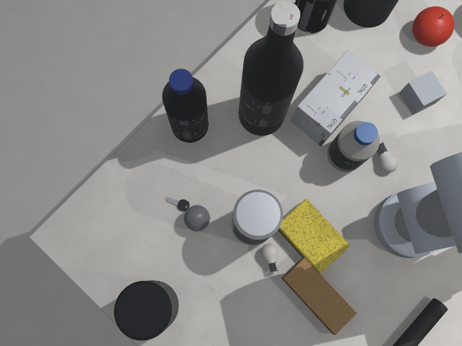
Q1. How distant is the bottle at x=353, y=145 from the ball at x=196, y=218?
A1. 24.8 centimetres

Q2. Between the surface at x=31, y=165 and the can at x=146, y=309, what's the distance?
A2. 94.6 centimetres

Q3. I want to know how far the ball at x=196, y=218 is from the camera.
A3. 70.5 centimetres

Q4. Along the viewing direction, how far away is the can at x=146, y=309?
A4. 60.8 centimetres

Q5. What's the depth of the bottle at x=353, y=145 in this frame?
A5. 67.4 centimetres

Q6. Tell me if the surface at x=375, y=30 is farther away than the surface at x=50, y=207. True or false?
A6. false

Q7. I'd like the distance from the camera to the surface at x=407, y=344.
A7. 68.6 centimetres

